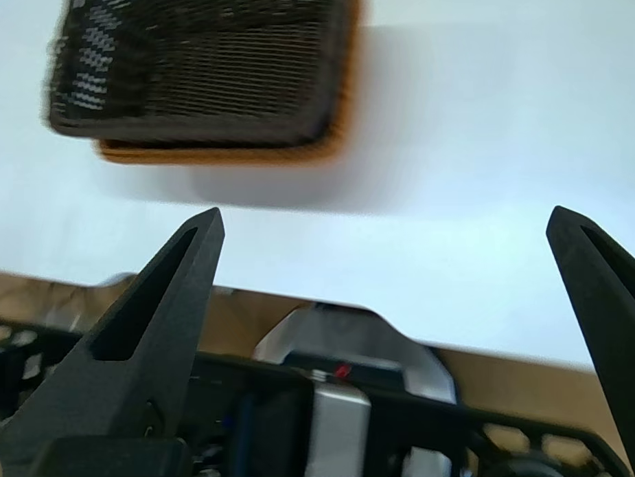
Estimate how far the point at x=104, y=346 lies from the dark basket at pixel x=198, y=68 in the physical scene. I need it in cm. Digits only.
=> 51.2
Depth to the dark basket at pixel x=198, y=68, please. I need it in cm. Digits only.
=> 53.6
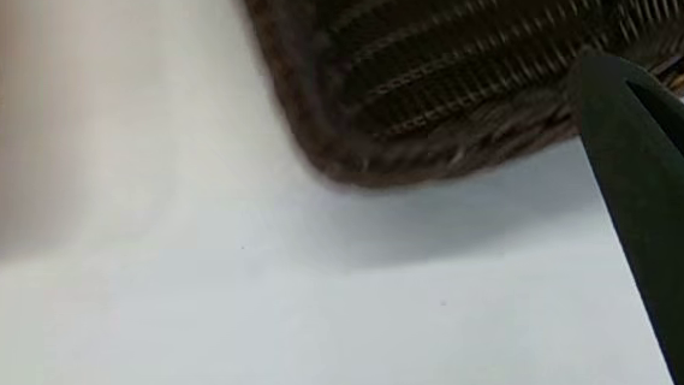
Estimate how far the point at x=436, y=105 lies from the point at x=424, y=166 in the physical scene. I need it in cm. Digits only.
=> 9.6
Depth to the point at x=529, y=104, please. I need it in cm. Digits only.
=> 29.7
